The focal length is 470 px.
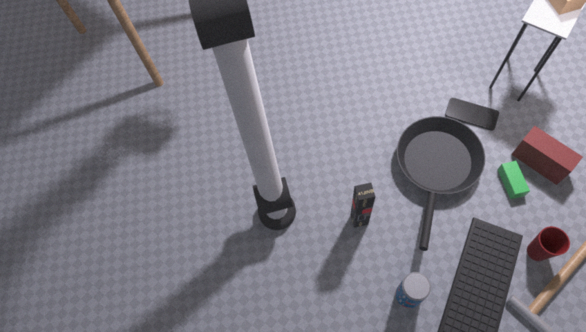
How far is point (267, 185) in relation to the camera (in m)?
1.098

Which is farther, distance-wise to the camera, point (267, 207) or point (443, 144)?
point (443, 144)

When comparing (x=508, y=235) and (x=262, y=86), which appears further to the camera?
(x=262, y=86)

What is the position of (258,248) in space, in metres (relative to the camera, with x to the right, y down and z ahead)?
(-0.092, 0.223, 1.275)

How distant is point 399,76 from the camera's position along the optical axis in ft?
4.843

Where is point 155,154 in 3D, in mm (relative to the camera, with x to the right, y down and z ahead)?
(-414, -34, 1417)

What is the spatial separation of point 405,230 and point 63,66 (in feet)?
4.028

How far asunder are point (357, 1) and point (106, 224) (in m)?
1.080

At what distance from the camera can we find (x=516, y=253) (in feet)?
3.971

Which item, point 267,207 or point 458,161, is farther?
point 458,161

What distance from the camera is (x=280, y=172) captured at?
1365mm

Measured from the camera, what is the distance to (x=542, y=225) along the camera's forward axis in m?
1.250

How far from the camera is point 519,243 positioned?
1.220 metres

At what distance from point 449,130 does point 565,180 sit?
1.103ft

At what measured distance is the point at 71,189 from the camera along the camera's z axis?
1.387 m

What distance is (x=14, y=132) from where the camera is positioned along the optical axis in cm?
148.3

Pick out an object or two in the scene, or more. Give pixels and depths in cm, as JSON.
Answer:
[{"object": "can", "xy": [412, 290], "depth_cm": 108.5}, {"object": "keyboard", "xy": [481, 279], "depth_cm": 118.6}, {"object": "pan", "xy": [439, 160], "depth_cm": 134.3}, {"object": "block", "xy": [546, 155], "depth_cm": 123.7}]

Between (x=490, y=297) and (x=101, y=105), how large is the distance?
126.1 cm
